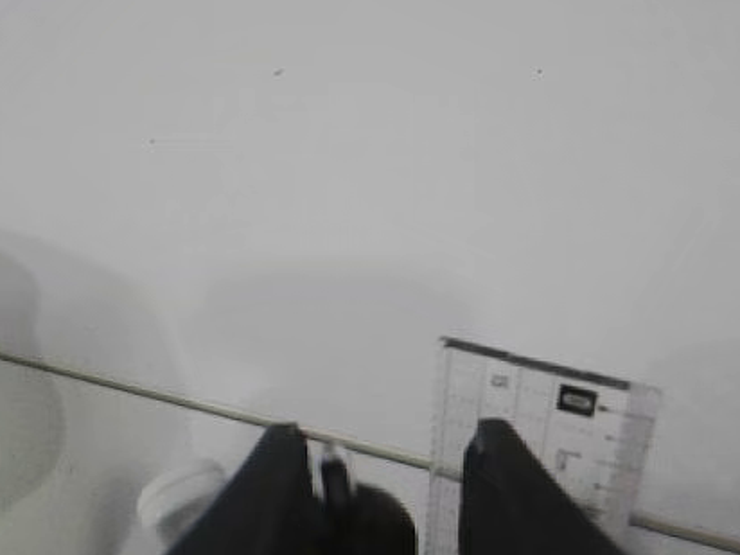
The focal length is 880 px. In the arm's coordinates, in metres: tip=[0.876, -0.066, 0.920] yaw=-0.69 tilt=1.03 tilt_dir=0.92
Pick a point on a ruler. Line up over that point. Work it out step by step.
Ruler: at (584, 422)
Spot straight below the gripper: (388, 499)
Error right in the image ≈ 0.027 m
Error up in the image ≈ 0.000 m
Image right, in the arm's axes = (cos(yaw), sin(yaw)) = (cos(-0.69), sin(-0.69)) = (0.771, -0.637)
Image up, in the arm's axes = (-sin(yaw), cos(yaw)) = (0.637, 0.771)
Move = error right × image right + error up × image up = 0.027 × (0.771, -0.637) + 0.000 × (0.637, 0.771) = (0.021, -0.017) m
Goal = tip + move = (0.876, -0.066) + (0.021, -0.017) = (0.897, -0.083) m
Length of the move = √(0.021² + (-0.017)²) = 0.027 m
Lined up before the move (within 0.02 m)? 0.027 ≥ 0.02, so no
